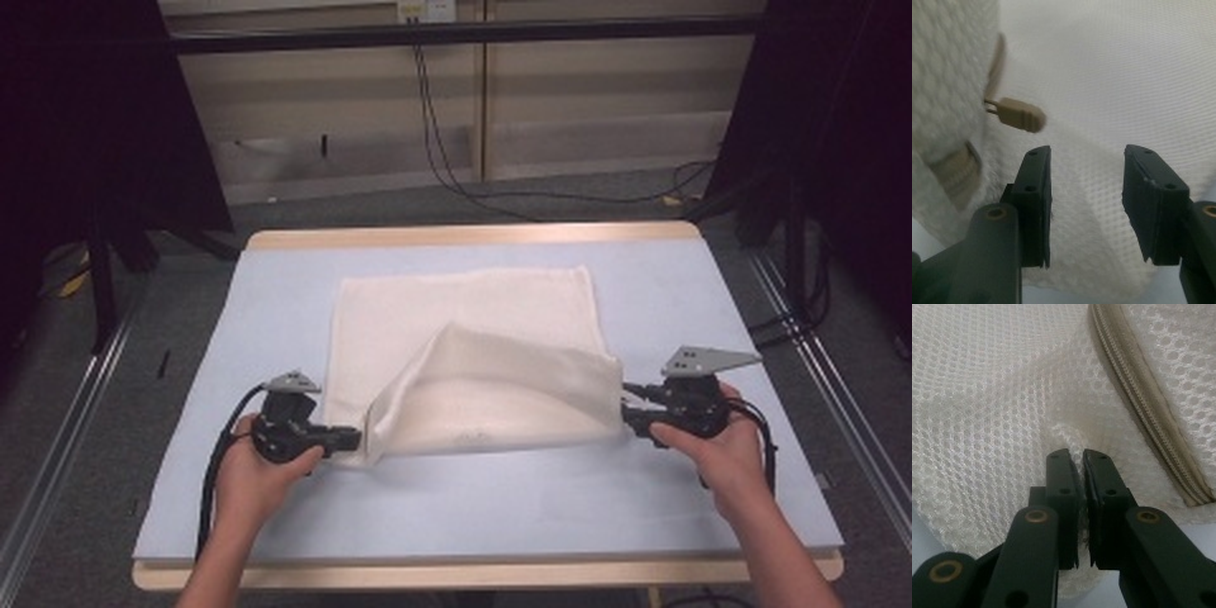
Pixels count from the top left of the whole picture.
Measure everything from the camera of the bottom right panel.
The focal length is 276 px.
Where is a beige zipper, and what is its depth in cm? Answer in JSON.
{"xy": [1143, 385], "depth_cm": 9.3}
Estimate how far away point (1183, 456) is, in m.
0.097
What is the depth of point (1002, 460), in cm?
11.9
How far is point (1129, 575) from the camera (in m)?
0.070
